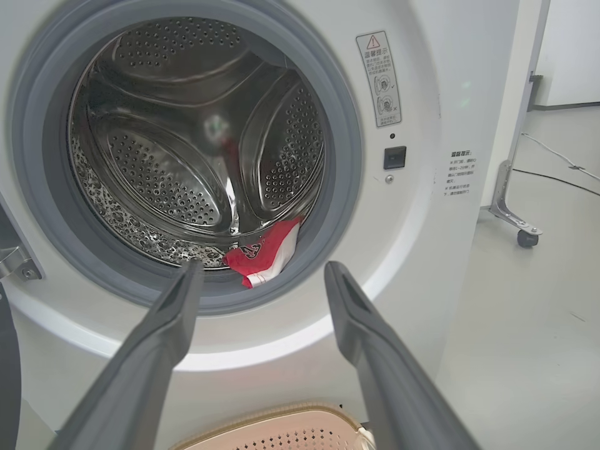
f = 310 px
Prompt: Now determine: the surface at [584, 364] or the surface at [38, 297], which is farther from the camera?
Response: The surface at [584, 364].

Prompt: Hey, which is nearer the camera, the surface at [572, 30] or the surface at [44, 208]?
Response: The surface at [44, 208].

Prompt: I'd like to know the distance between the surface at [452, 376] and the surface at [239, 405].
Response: 50.4 centimeters.

